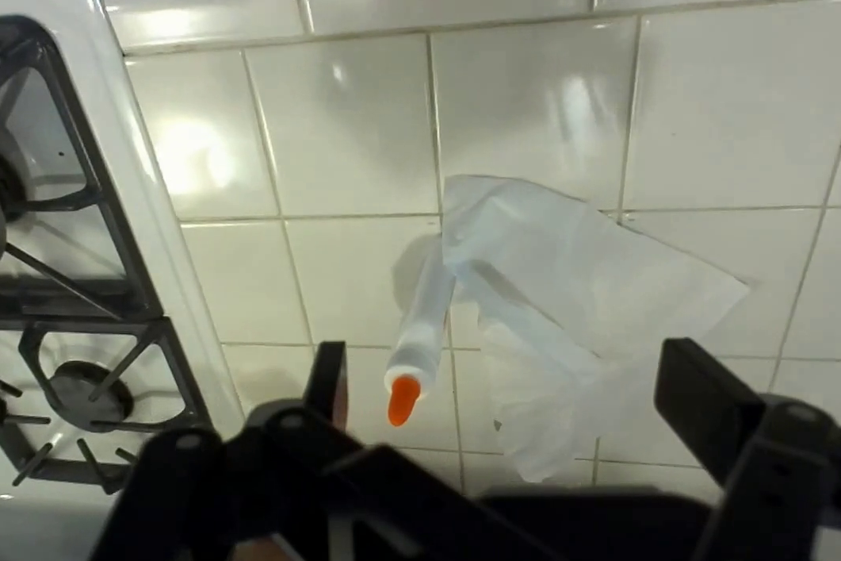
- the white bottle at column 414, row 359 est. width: 25 mm.
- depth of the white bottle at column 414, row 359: 302 mm.
